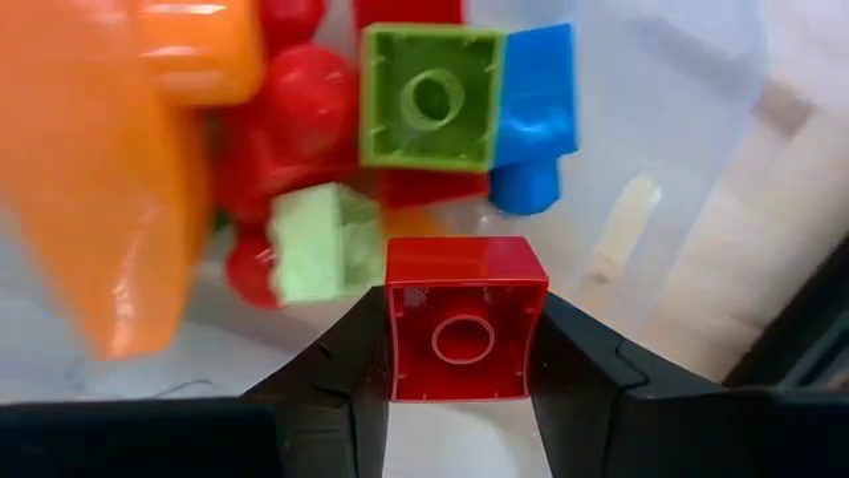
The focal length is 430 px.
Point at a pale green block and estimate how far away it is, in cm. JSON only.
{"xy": [320, 242], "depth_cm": 12.4}
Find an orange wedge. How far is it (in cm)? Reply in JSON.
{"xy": [113, 174], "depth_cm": 9.5}
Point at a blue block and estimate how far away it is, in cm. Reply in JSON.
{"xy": [537, 112], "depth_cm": 12.5}
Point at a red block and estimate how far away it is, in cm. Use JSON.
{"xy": [464, 319], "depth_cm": 9.2}
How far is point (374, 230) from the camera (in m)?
0.13
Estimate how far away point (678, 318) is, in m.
0.19
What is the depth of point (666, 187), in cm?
17.6
